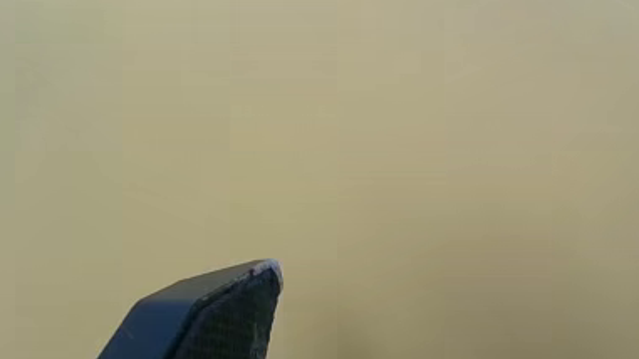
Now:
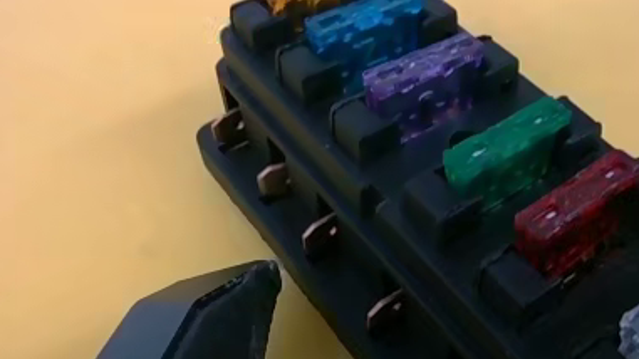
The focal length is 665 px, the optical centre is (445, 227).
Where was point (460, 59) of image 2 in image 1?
out of view
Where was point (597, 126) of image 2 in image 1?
out of view
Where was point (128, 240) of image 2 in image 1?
out of view
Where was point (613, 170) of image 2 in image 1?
out of view
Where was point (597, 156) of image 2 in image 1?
out of view
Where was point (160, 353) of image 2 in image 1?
on the gripper
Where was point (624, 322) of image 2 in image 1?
out of view
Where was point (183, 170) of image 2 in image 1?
out of view
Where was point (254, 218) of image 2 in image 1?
out of view
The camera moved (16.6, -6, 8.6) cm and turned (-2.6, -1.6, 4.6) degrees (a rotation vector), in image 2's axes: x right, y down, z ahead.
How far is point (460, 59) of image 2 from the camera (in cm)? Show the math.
Match in image 1: out of view, so can't triangulate
Depth by eye ~ 10.0 cm
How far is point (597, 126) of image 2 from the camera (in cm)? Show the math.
Match in image 1: out of view, so can't triangulate
Depth by eye ~ 9.5 cm
